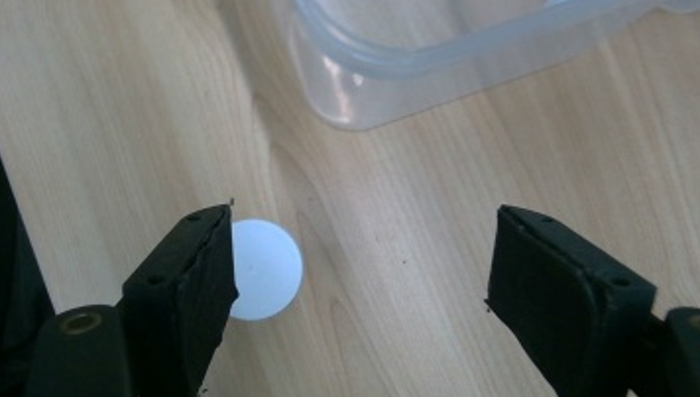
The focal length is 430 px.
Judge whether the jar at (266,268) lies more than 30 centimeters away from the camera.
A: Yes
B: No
B
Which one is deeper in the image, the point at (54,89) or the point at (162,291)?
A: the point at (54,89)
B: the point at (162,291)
A
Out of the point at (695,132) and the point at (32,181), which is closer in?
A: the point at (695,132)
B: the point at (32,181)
B
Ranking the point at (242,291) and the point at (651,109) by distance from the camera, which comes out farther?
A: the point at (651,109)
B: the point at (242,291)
A
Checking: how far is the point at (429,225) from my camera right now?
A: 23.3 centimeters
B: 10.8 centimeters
A
